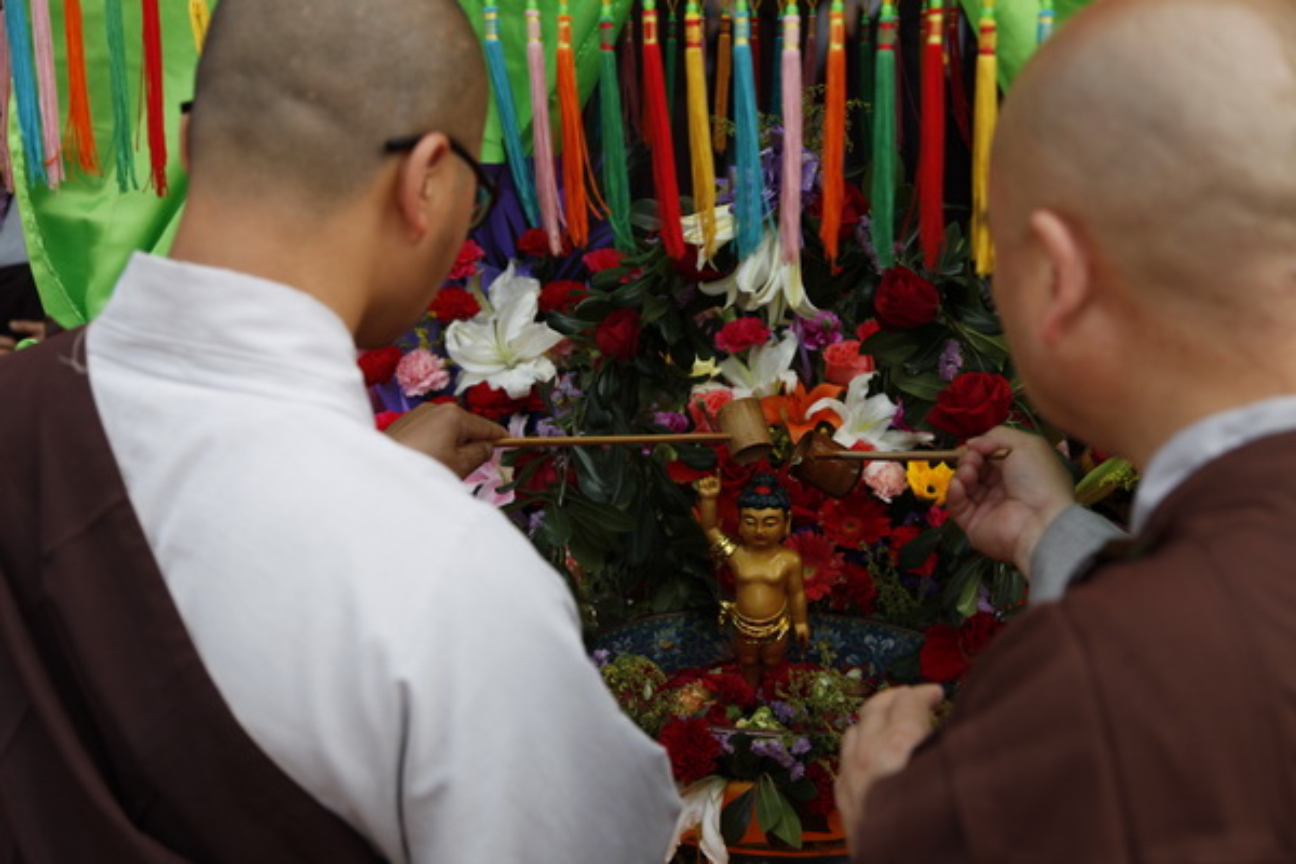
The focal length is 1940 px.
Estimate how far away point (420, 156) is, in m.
1.370
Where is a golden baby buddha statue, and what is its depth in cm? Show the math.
Position in the image: (759, 573)
Edges: (752, 478), (772, 668)
Size in pixels = √((772 - 752)² + (668 - 478)²) = 191 px
Actual size ≈ 19.6 cm
Distance = focal length × actual size / size in pixels = 1940 × 19.6 / 191 = 199.1 cm
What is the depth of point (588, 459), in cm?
201.6
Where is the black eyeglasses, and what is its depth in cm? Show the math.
Position in the image: (463, 154)
Edges: (387, 139), (493, 199)
Size in pixels = √((493 - 387)² + (199 - 139)²) = 122 px
Actual size ≈ 9.6 cm
Distance = focal length × actual size / size in pixels = 1940 × 9.6 / 122 = 152.7 cm
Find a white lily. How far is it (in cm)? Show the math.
Position in the image: (504, 340)
Edges: (489, 383), (528, 279)
Size in pixels = √((528 - 489)² + (383 - 279)²) = 111 px
Actual size ≈ 11.7 cm
Distance = focal length × actual size / size in pixels = 1940 × 11.7 / 111 = 204.5 cm
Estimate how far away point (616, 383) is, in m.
2.046
